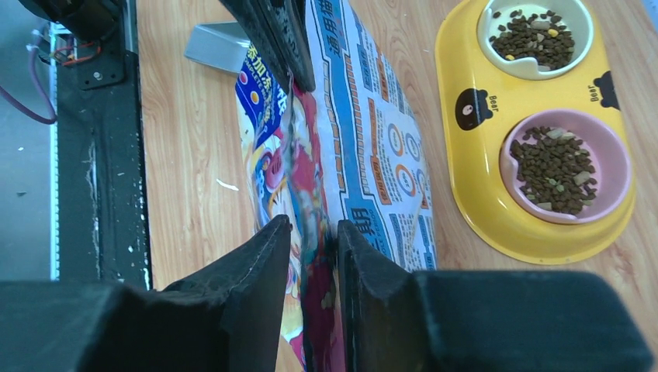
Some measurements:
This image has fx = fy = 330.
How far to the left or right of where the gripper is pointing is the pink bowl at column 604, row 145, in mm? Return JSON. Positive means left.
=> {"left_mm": -314}
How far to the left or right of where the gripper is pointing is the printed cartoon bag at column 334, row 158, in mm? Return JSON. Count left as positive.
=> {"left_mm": -10}
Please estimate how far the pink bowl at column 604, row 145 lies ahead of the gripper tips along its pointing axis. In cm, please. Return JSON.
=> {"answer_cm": 18.7}
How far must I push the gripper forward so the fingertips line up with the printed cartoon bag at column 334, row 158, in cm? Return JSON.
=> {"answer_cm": 3.3}
